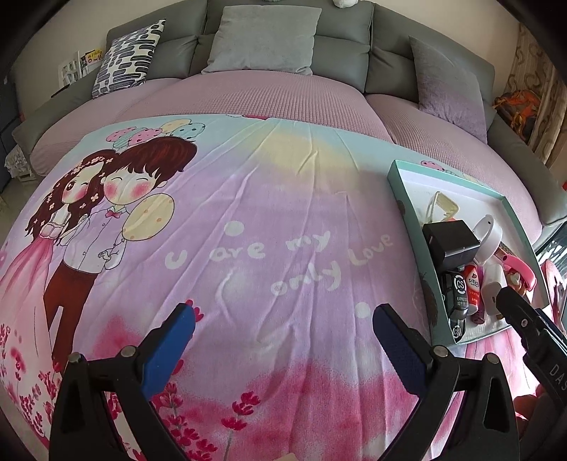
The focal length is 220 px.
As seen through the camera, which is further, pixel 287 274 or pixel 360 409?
pixel 287 274

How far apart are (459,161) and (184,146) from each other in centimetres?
59.9

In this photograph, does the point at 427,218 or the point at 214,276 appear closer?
the point at 214,276

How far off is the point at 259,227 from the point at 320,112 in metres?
0.342

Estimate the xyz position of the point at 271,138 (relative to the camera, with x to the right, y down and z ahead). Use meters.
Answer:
(-0.016, -0.153, 0.289)

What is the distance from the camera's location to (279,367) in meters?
0.134

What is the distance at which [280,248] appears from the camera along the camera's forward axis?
0.191 meters

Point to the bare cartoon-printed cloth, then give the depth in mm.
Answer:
[269, 220], 208 mm

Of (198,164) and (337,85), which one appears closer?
(198,164)

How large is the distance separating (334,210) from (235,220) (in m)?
0.102

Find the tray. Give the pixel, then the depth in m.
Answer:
[397,177], 0.231 m

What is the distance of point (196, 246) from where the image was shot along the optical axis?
7.26 inches

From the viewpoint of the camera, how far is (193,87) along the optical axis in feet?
1.548

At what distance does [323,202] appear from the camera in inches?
8.91

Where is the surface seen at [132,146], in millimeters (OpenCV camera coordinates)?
(-244, -158, 265)

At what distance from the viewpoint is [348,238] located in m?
0.202

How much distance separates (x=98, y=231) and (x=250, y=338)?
0.679 feet

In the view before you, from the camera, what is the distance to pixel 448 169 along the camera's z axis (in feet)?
1.027

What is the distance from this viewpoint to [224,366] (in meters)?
0.130
